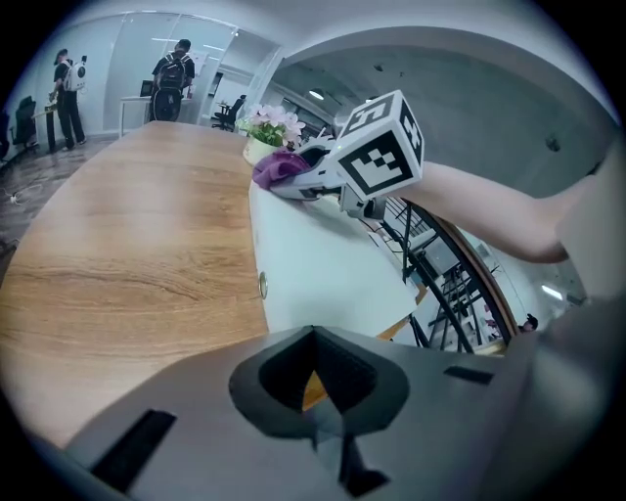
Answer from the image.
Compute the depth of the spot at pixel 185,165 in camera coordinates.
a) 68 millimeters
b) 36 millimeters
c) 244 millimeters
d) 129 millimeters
c)
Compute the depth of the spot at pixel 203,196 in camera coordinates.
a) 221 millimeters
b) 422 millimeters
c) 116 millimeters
a)
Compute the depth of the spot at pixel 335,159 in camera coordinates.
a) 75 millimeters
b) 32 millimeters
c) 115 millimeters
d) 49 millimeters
c)
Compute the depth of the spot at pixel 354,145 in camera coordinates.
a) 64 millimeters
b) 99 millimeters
b)
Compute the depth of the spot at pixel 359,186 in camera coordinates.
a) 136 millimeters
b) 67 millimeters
a)
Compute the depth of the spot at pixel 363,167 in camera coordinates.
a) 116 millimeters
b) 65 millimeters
a)
